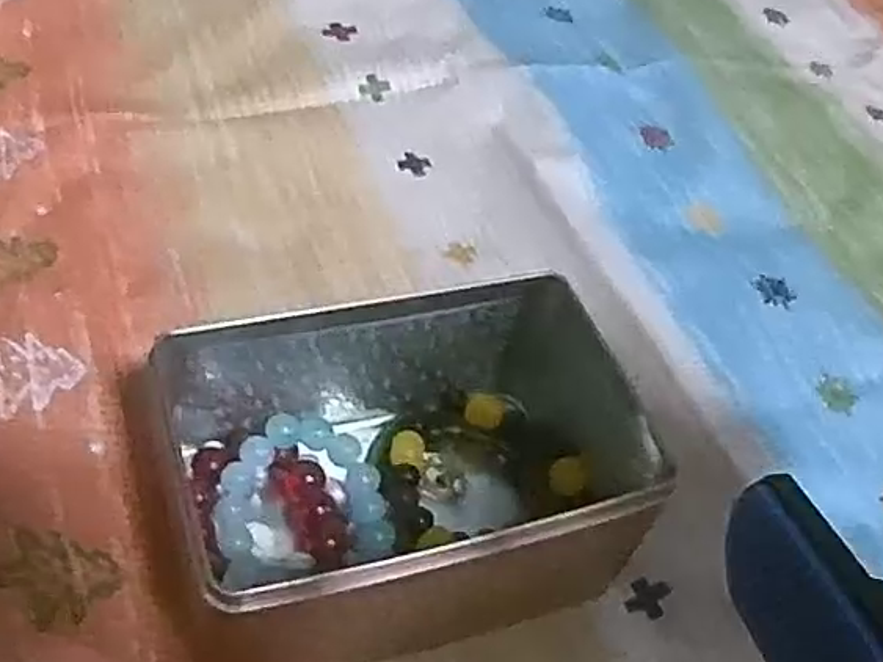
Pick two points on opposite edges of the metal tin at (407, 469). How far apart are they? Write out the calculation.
Real size ≈ 10.9 cm
Edges: (373, 301), (443, 643)
Size in the image = √((443 - 373)² + (643 - 301)²) = 349 px
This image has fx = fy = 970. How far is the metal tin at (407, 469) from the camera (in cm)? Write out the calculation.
Depth = focal length × real size / size in the image = 970 × 10.9 / 349 = 30.3 cm
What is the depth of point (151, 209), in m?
0.41
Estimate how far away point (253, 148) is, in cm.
44.8
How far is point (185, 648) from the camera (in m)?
0.27
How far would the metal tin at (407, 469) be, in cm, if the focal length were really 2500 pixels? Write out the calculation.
Depth = focal length × real size / size in the image = 2500 × 10.9 / 349 = 78.1 cm
